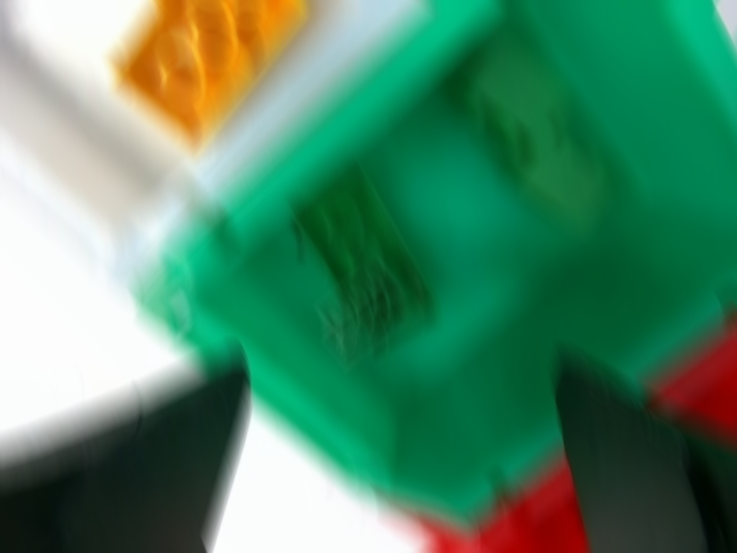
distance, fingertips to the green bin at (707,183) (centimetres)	11.3
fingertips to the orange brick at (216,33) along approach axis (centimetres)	8.7
